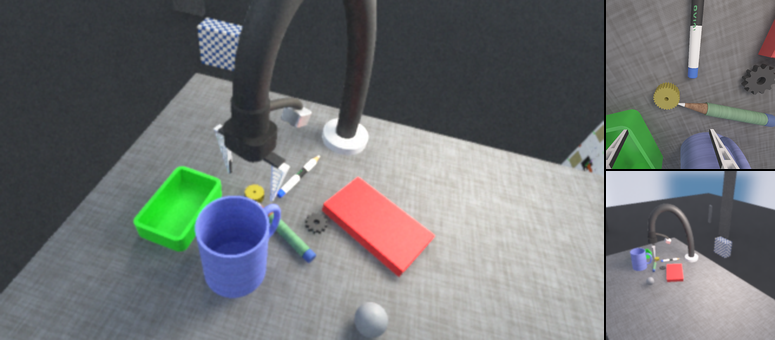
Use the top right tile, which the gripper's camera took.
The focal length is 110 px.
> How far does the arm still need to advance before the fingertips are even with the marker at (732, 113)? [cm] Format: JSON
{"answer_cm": 3.2}
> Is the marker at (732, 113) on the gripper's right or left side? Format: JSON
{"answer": "right"}
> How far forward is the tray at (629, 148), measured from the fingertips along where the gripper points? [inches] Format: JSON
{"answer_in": 1.8}
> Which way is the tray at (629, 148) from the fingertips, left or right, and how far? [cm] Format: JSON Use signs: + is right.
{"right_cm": -7.5}
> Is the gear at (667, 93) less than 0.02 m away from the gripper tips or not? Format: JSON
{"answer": false}
